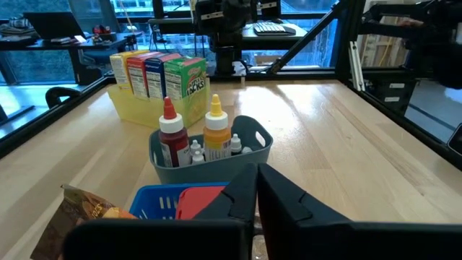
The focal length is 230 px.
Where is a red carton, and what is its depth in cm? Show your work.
Location: (135, 61)
Endpoints: (132, 92), (145, 53)
Apparent size = √((145 − 132)² + (92 − 53)²) = 41 px
Real size ≈ 8.2 cm
Depth = focal length × real size ÷ apparent size = 230 × 8.2 ÷ 41 = 46.0 cm
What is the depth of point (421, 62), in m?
0.71
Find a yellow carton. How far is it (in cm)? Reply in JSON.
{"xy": [119, 57], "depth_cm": 46.0}
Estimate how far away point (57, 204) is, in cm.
29.0
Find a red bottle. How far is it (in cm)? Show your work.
Location: (174, 133)
Endpoints: (159, 134), (186, 129)
Apparent size = √((186 − 159)² + (134 − 129)²) = 27 px
Real size ≈ 3.3 cm
Depth = focal length × real size ÷ apparent size = 230 × 3.3 ÷ 27 = 28.1 cm
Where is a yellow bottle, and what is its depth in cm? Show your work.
Location: (217, 131)
Endpoints: (204, 127), (228, 127)
Apparent size = 228 − 204 = 24 px
Real size ≈ 2.9 cm
Depth = focal length × real size ÷ apparent size = 230 × 2.9 ÷ 24 = 27.8 cm
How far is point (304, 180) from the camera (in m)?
0.33
